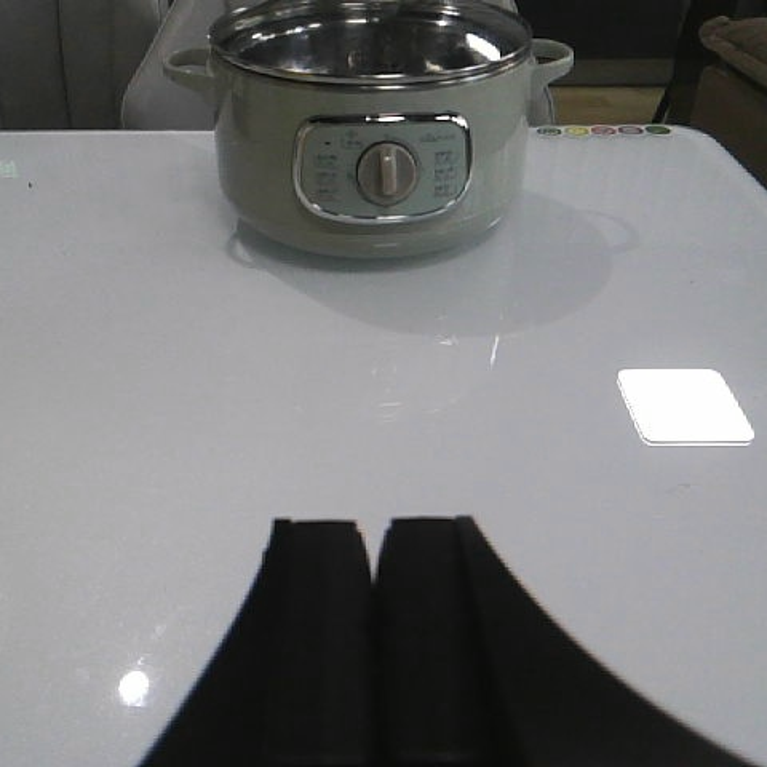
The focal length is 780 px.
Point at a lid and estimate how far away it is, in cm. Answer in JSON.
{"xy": [312, 40], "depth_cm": 65.5}
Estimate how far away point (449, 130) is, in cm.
52.1
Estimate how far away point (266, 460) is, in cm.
42.7
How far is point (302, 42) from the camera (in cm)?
65.2
